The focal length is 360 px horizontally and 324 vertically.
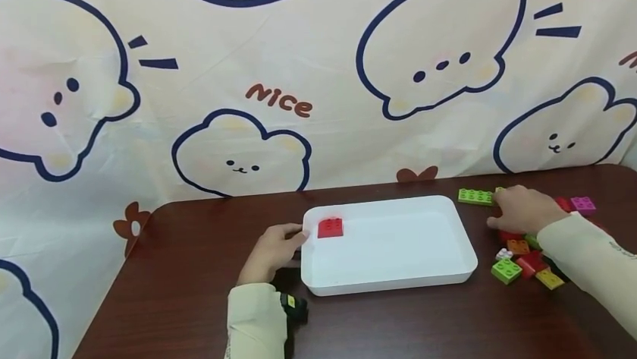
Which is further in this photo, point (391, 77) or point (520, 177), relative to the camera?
point (520, 177)

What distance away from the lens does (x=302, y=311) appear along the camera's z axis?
1.714 feet

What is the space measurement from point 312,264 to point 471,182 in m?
0.383

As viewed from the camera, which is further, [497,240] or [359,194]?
[359,194]

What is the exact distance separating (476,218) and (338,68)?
385 mm

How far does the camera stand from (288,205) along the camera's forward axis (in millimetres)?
723

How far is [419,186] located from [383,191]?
7.8 cm

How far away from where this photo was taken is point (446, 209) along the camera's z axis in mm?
604

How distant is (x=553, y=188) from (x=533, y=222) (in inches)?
10.57

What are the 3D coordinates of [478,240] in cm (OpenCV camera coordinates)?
(27.6, 11.7, 59.7)

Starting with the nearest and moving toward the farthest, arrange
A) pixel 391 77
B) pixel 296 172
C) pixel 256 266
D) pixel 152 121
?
pixel 256 266, pixel 391 77, pixel 152 121, pixel 296 172

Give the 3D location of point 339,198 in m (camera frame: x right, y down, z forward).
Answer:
(0.043, 0.043, 0.727)

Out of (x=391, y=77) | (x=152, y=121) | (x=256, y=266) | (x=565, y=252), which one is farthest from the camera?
(x=152, y=121)

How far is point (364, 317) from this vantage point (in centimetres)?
51.4

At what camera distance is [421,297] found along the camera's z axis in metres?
0.526

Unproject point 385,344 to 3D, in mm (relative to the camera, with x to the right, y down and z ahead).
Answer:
(90, 247, 473)

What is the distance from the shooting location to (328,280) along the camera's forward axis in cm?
55.6

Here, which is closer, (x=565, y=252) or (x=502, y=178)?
(x=565, y=252)

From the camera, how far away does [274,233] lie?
560 millimetres

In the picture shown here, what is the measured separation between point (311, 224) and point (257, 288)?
0.210 meters

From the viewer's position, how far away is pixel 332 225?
0.645m

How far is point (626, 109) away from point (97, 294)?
945mm

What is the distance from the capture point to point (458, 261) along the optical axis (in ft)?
1.728
